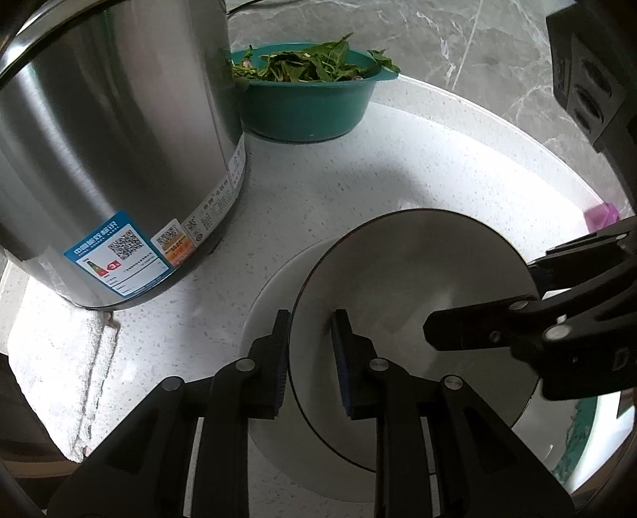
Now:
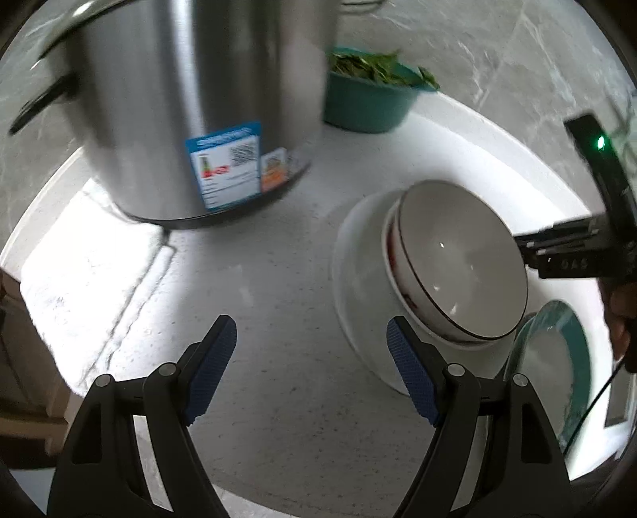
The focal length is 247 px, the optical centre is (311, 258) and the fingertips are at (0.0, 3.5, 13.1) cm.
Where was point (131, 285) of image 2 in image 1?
[86, 369]
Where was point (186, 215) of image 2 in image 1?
[111, 302]
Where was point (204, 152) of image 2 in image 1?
[86, 257]
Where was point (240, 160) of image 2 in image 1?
[126, 251]
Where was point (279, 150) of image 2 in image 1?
[171, 223]
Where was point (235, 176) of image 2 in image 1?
[131, 266]
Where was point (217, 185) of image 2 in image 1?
[117, 278]
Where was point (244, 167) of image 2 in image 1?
[136, 256]
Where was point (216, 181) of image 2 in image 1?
[115, 276]
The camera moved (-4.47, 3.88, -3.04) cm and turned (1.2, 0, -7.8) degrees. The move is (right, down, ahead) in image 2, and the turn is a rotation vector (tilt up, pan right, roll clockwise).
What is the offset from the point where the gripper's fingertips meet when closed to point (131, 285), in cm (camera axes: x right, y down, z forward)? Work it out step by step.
In image 1: (86, 369)
Lens distortion: too large to triangulate
Depth ≈ 13.9 cm
Right of the camera ≈ -12.6 cm
Down from the camera ≈ 1.9 cm
From the fingertips = (right, down, depth) - fingertips = (-12.6, 1.9, 13.9) - (0.0, 3.5, 13.1) = (-12.6, -1.6, 0.8) cm
Between the fingers? no
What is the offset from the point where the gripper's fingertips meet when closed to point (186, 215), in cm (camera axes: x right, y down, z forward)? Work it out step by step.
In image 1: (111, 302)
Lens distortion: too large to triangulate
Depth ≈ 14.5 cm
Right of the camera ≈ -8.2 cm
Down from the camera ≈ -2.8 cm
From the fingertips = (right, down, depth) - fingertips = (-8.2, -2.8, 14.5) - (0.0, 3.5, 13.1) = (-8.2, -6.3, 1.4) cm
Between the fingers? no
